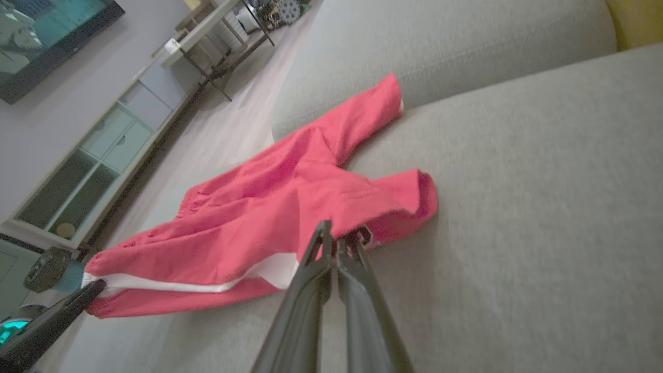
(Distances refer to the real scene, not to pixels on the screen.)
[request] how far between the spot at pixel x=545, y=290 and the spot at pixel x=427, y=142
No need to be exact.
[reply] 14 centimetres.
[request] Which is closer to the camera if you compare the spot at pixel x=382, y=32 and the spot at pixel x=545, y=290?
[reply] The spot at pixel x=545, y=290.
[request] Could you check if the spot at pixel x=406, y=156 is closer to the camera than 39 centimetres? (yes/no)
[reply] Yes.
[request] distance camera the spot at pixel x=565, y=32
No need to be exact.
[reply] 29 centimetres.
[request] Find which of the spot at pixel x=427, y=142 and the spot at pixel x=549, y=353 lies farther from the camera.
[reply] The spot at pixel x=427, y=142.
